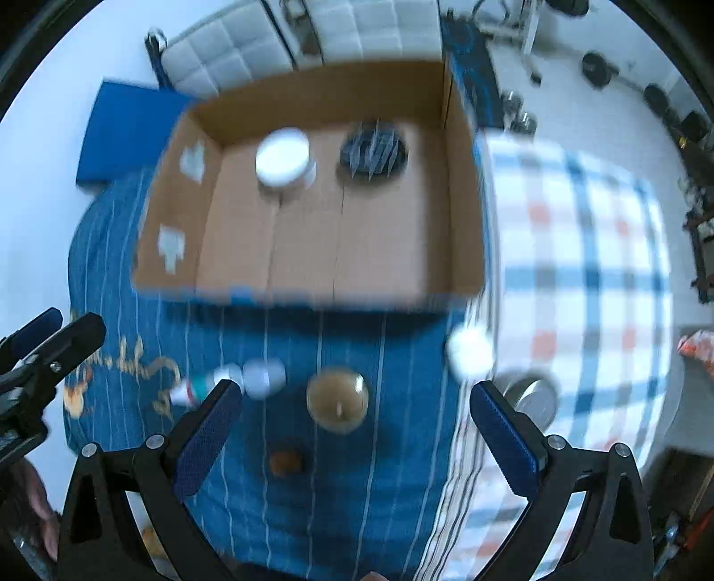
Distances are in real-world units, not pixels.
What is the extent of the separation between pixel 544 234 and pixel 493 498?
0.288 metres

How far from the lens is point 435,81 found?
7.95 inches

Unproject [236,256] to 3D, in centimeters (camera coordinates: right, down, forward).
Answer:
(-14.2, -5.2, 29.8)

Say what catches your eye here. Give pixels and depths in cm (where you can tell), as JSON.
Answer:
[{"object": "metal tin", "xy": [536, 395], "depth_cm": 18.7}, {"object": "brown candle jar", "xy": [338, 400], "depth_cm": 24.3}, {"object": "white-lidded jar", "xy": [283, 158], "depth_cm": 25.8}, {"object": "open cardboard box", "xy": [463, 200]}, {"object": "checked cloth", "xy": [580, 267], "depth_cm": 22.2}, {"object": "small grey-lidded jar", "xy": [263, 378], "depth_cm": 26.4}]

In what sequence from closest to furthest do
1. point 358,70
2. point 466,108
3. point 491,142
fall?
point 466,108
point 358,70
point 491,142

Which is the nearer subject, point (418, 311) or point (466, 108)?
point (466, 108)

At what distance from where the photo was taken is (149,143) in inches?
18.36

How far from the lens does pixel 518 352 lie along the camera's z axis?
23.0 cm

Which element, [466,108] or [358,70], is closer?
[466,108]

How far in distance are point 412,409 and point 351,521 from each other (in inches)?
6.19

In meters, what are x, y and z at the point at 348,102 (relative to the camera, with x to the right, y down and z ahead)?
(-0.010, -0.222, 0.250)

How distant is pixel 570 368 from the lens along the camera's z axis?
0.215 metres

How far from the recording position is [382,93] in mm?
232

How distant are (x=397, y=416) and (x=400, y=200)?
21.2cm

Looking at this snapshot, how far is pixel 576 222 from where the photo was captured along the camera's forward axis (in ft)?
0.742

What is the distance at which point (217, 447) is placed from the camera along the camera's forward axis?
0.080m

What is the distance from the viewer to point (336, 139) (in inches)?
11.27

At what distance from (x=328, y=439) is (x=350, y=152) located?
295 mm
